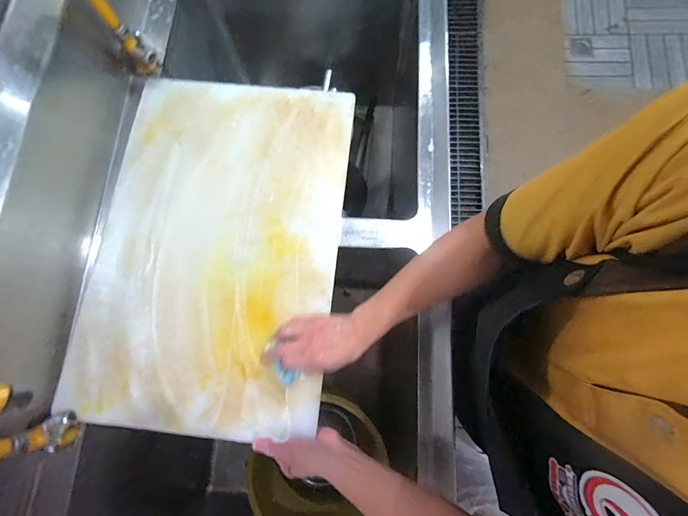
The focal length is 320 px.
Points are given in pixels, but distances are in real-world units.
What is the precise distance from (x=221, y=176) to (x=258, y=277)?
19.4 cm

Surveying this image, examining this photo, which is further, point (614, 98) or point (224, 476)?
point (614, 98)

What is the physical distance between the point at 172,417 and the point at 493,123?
1.622 meters

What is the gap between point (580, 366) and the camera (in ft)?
0.735

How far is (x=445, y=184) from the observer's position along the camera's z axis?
566 millimetres

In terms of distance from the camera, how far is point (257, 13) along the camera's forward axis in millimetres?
861

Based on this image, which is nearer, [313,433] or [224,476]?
[313,433]

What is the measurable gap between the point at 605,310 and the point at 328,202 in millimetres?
421

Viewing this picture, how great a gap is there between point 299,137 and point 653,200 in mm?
501

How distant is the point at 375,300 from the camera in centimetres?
44.2

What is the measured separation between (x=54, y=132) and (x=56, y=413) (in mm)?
464

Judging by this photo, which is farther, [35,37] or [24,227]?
[24,227]

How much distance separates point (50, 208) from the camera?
1.829 ft

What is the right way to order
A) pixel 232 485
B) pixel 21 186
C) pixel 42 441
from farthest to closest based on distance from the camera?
pixel 232 485, pixel 21 186, pixel 42 441

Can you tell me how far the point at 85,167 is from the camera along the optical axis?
601 millimetres

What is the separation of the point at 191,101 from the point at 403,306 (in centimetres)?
52.3

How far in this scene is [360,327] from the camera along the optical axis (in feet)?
1.440

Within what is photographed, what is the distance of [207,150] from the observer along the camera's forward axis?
0.570m

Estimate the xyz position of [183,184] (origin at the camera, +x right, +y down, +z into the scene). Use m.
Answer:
(-0.281, -0.127, 0.561)

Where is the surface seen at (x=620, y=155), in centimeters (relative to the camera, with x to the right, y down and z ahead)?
(17.2, -6.4, 20.0)

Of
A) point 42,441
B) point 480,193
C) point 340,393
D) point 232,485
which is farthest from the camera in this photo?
point 480,193

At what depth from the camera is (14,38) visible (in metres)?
0.449

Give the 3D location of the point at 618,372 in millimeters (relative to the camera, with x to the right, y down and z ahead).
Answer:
(167, 69, 196)
